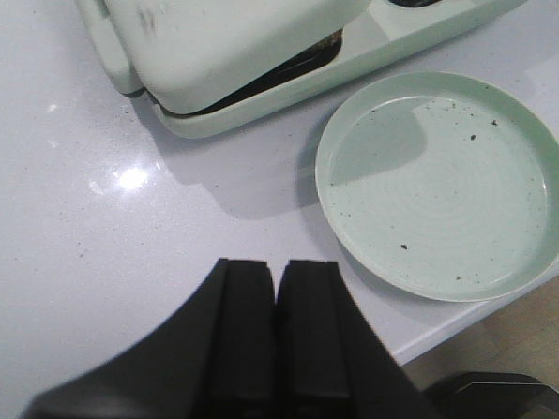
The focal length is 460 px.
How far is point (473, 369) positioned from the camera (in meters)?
1.051

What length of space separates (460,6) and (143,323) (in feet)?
1.078

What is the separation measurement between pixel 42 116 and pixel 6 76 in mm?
59

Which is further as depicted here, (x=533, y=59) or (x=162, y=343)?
(x=533, y=59)

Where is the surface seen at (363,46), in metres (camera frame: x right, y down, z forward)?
(0.062, -0.120, 0.335)

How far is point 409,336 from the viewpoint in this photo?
31.6 cm

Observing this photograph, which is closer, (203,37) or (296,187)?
(203,37)

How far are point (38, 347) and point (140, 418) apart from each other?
0.298 meters

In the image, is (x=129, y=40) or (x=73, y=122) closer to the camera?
(x=129, y=40)

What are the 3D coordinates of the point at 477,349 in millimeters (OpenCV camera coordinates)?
(450, 316, 1068)

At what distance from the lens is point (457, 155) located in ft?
1.177

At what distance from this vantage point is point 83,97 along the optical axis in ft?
1.283

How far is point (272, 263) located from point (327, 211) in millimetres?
55

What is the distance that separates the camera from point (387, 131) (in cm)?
36.8

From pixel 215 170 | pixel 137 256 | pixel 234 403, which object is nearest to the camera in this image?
pixel 234 403

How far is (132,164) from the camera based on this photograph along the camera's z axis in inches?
14.42

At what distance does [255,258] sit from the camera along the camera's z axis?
337 mm

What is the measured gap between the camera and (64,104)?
15.27 inches

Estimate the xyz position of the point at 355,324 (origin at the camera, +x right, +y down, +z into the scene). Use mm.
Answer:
(15, 22, 90)

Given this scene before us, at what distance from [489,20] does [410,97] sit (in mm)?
92

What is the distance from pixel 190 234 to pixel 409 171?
174 mm

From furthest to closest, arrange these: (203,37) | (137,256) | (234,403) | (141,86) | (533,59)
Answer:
1. (533,59)
2. (137,256)
3. (141,86)
4. (203,37)
5. (234,403)

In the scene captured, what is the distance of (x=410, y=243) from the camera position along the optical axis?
33.4 centimetres
